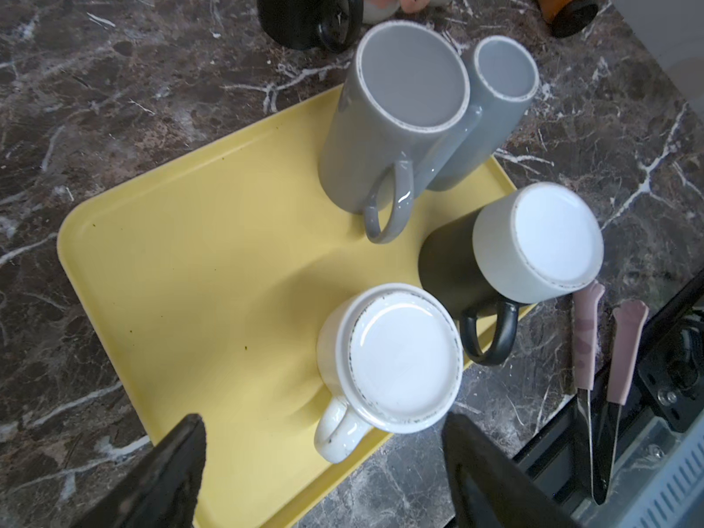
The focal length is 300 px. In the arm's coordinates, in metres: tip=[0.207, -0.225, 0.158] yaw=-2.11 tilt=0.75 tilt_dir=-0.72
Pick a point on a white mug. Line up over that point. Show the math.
White mug: pixel (388, 342)
Spot straight below the gripper: (291, 385)
Error right in the image ≈ 0.052 m
Error up in the image ≈ 0.029 m
Image right, in the arm's axes = (cos(yaw), sin(yaw)) = (cos(-2.11), sin(-2.11)) = (-0.513, -0.858)
Image up, in the arm's axes = (-sin(yaw), cos(yaw)) = (0.858, -0.513)
Move = error right · image right + error up · image up = 0.052 · (-0.513, -0.858) + 0.029 · (0.858, -0.513) = (-0.002, -0.059) m
Goal = tip + move = (0.207, -0.225) + (-0.002, -0.059) = (0.205, -0.284) m
Distance to move = √((-0.002)² + (-0.059)²) = 0.059 m
Already lined up (within 0.02 m)? 0.059 ≥ 0.02, so no
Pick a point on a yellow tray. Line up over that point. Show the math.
Yellow tray: pixel (212, 257)
Spot straight below the gripper: (291, 385)
Error right in the image ≈ -0.067 m
Error up in the image ≈ 0.096 m
Image right, in the arm's axes = (cos(yaw), sin(yaw)) = (cos(-2.11), sin(-2.11)) = (-0.513, -0.858)
Image up, in the arm's axes = (-sin(yaw), cos(yaw)) = (0.858, -0.513)
Move = error right · image right + error up · image up = -0.067 · (-0.513, -0.858) + 0.096 · (0.858, -0.513) = (0.117, 0.008) m
Goal = tip + move = (0.207, -0.225) + (0.117, 0.008) = (0.324, -0.217) m
Distance to move = √(0.117² + 0.008²) = 0.117 m
Already lined up (within 0.02 m)? 0.117 ≥ 0.02, so no
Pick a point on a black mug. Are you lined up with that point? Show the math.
Black mug: pixel (303, 24)
Spot straight below the gripper: (291, 385)
Error right in the image ≈ 0.004 m
Error up in the image ≈ 0.312 m
Image right, in the arm's axes = (cos(yaw), sin(yaw)) = (cos(-2.11), sin(-2.11)) = (-0.513, -0.858)
Image up, in the arm's axes = (-sin(yaw), cos(yaw)) = (0.858, -0.513)
Move = error right · image right + error up · image up = 0.004 · (-0.513, -0.858) + 0.312 · (0.858, -0.513) = (0.266, -0.163) m
Goal = tip + move = (0.207, -0.225) + (0.266, -0.163) = (0.473, -0.388) m
Distance to move = √(0.266² + (-0.163)²) = 0.312 m
Lined up (within 0.02 m)? 0.312 ≥ 0.02, so no
